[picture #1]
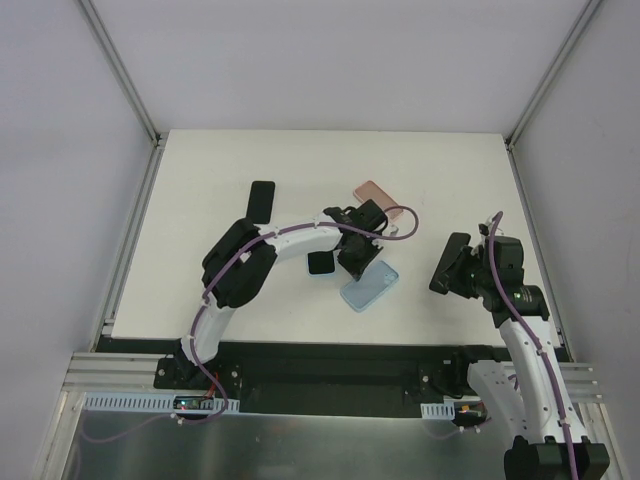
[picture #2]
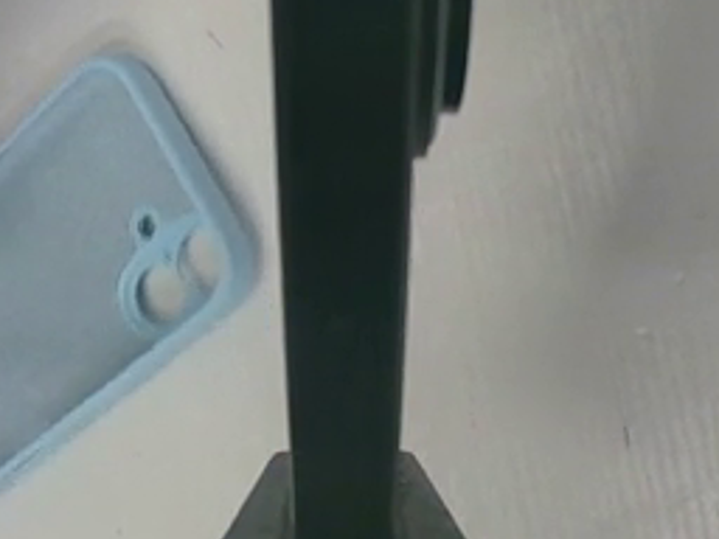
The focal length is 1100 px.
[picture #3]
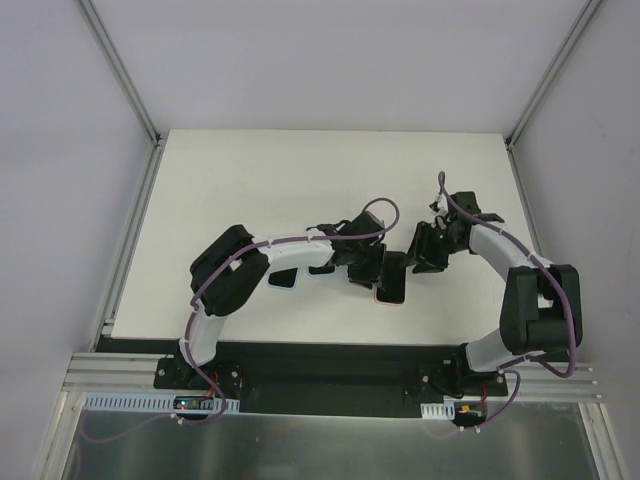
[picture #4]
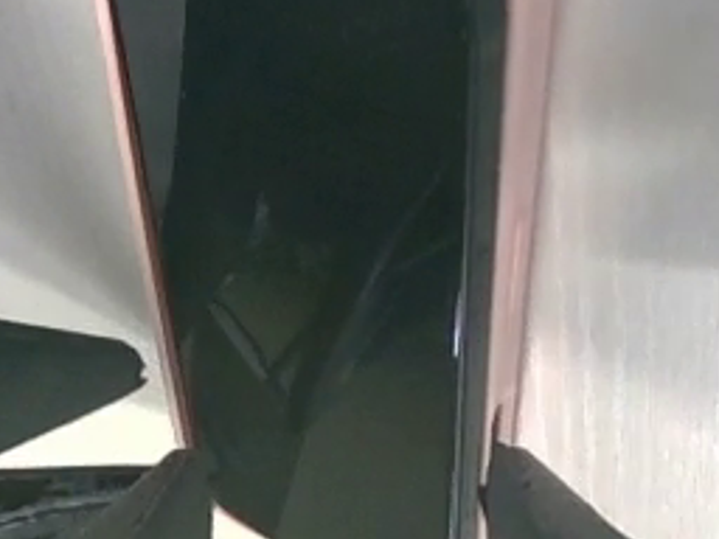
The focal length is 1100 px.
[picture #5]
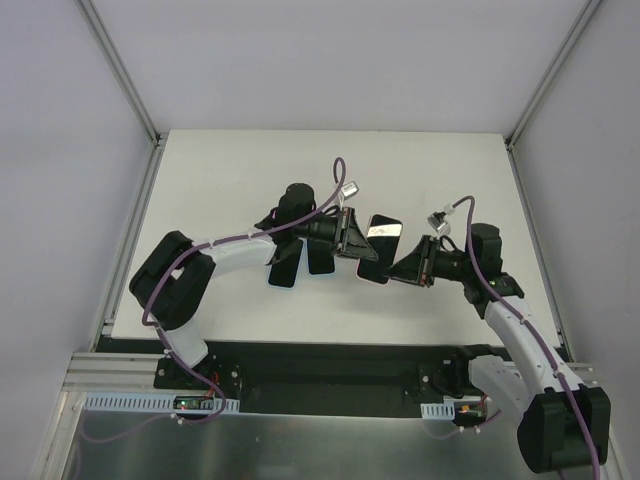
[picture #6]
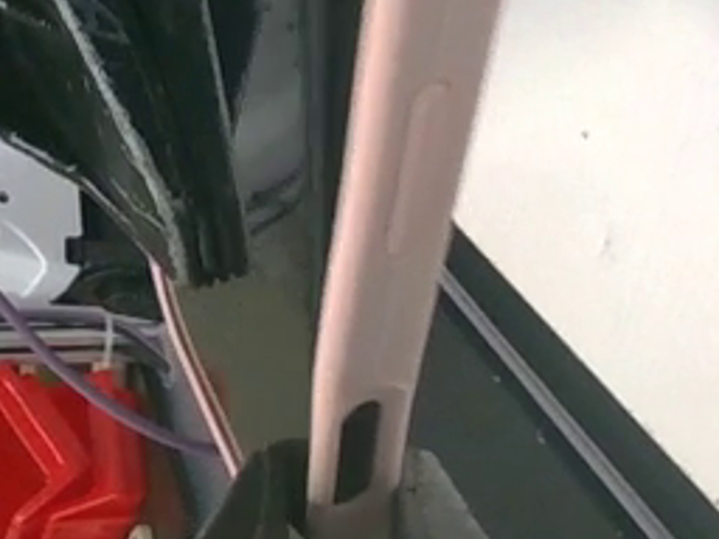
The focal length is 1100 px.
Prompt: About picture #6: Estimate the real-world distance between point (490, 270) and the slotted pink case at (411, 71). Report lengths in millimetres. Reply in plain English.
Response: The Euclidean distance from point (490, 270) to the slotted pink case at (411, 71) measures 382 mm.

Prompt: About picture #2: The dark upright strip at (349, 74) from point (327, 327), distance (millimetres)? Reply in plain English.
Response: The dark upright strip at (349, 74) and point (327, 327) sit about 18 mm from each other.

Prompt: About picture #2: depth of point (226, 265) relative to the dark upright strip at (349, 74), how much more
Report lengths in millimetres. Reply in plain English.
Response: Depth-wise, point (226, 265) exceeds the dark upright strip at (349, 74) by 219 mm.

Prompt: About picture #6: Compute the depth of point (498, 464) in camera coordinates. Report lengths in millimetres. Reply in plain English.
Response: Along the camera's viewing axis, point (498, 464) is 446 mm out.

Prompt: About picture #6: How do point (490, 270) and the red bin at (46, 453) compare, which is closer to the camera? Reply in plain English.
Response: Weighing point (490, 270) against the red bin at (46, 453) for camera distance, the nearer is point (490, 270).

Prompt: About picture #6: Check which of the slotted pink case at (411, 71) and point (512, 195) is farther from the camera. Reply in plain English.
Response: When the slotted pink case at (411, 71) and point (512, 195) are compared by camera distance, the farther is point (512, 195).

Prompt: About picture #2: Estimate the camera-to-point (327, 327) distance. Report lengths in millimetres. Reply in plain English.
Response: Seen from the camera, point (327, 327) lies at a depth of 74 mm.

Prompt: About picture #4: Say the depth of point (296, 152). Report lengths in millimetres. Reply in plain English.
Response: The z-distance from the camera to point (296, 152) is 169 mm.

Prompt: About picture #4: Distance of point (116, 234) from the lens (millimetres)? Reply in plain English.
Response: Point (116, 234) sits 229 mm from the camera.

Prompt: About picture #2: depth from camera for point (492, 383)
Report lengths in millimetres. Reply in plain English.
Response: Seen from the camera, point (492, 383) lies at a depth of 260 mm.

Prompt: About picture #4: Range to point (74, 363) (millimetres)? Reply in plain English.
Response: Point (74, 363) appears at a camera distance of 225 mm.

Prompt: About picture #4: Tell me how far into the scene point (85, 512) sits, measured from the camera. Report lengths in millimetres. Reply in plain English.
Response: Point (85, 512) appears at a camera distance of 192 mm.

